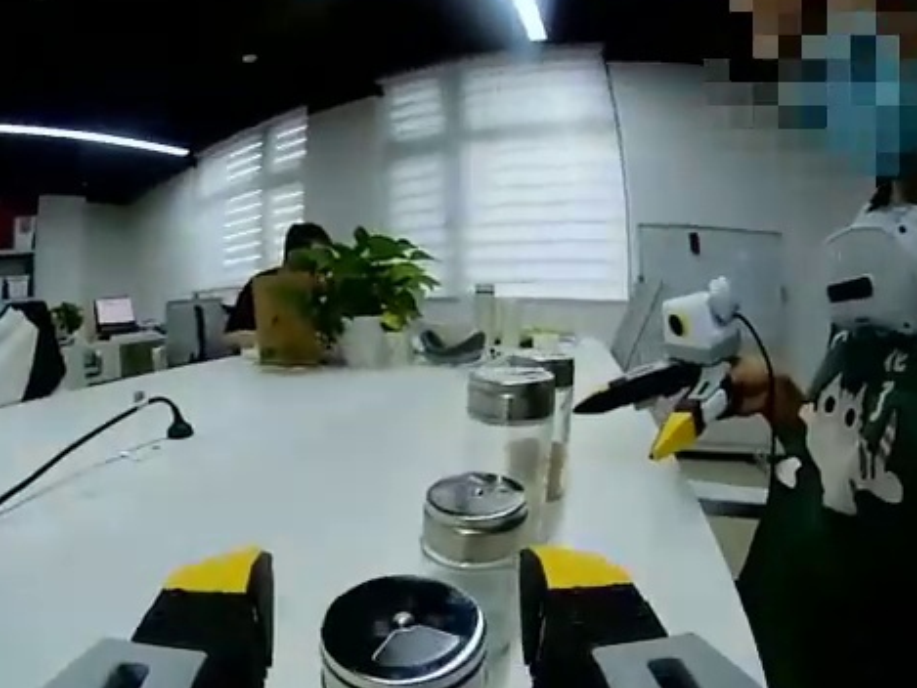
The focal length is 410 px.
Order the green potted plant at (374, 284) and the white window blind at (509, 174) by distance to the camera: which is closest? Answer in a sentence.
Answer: Between the white window blind at (509, 174) and the green potted plant at (374, 284), the nearer to the camera turns out to be the green potted plant.
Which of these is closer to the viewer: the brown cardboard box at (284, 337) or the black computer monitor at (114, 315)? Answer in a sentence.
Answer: Measured from the camera, the closer of the brown cardboard box at (284, 337) and the black computer monitor at (114, 315) is the brown cardboard box.
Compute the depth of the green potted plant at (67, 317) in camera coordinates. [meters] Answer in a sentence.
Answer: The distance between the lens and the green potted plant at (67, 317) is 2.272 meters.
